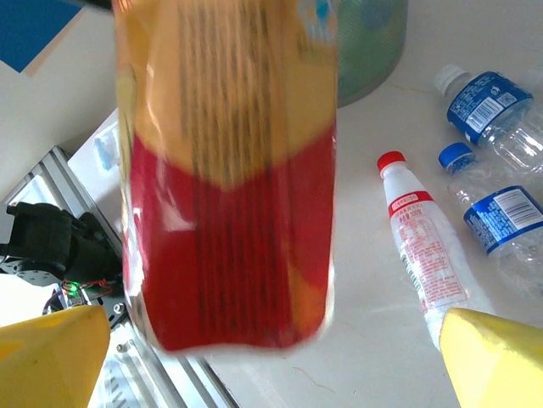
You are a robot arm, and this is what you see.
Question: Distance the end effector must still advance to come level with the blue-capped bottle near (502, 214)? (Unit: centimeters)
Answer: Still 18.0 cm.

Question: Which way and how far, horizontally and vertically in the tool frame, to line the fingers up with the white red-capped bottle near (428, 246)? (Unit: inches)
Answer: Go 5.4 in right and 3.7 in down.

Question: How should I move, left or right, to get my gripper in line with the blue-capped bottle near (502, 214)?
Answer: Going by the photo, right.

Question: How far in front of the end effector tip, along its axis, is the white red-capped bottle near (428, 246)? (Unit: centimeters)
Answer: 17.8 cm or so.

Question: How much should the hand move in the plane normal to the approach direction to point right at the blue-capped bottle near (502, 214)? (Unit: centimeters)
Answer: It's 19.5 cm right and 6.2 cm down.

